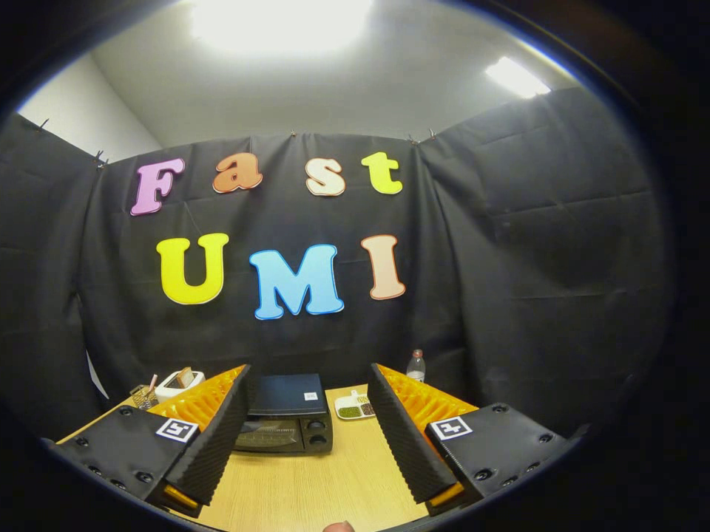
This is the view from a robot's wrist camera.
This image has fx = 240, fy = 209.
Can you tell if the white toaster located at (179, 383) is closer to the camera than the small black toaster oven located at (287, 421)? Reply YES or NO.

NO.

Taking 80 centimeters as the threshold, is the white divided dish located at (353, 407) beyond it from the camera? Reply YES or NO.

NO.

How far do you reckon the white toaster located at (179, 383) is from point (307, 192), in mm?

972 millimeters.

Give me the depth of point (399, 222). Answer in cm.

107.8 centimeters.

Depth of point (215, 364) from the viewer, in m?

0.722 meters.

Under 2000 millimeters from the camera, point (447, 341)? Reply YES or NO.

YES.

